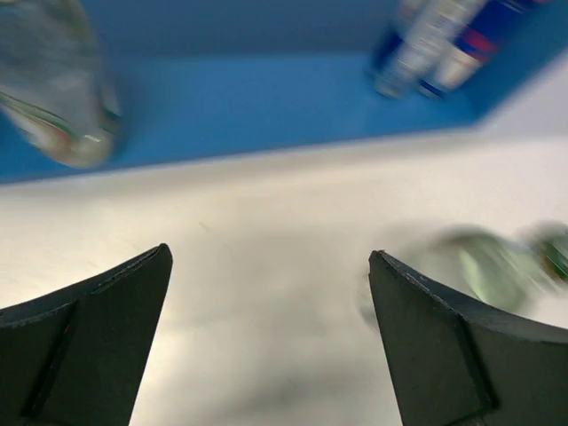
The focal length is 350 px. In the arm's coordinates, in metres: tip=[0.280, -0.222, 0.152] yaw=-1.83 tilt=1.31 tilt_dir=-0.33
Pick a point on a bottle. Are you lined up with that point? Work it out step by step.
Bottle: pixel (500, 18)
Where the gripper would land if it went straight down: (229, 306)
Offset right in the image ≈ 0.198 m
Offset up in the image ≈ 0.233 m
Image right, in the arm's axes = (cos(yaw), sin(yaw)) = (cos(-1.83), sin(-1.83)) = (-0.256, -0.967)
Image up, in the arm's axes = (-sin(yaw), cos(yaw)) = (0.967, -0.256)
Move = offset right × image right + offset up × image up = 0.198 × (-0.256, -0.967) + 0.233 × (0.967, -0.256) = (0.175, -0.251) m
Target = tip + move = (0.280, -0.222) + (0.175, -0.251) = (0.455, -0.473) m
Distance to move = √(0.175² + (-0.251)²) = 0.306 m
Lined up (within 0.02 m)? 0.306 ≥ 0.02, so no
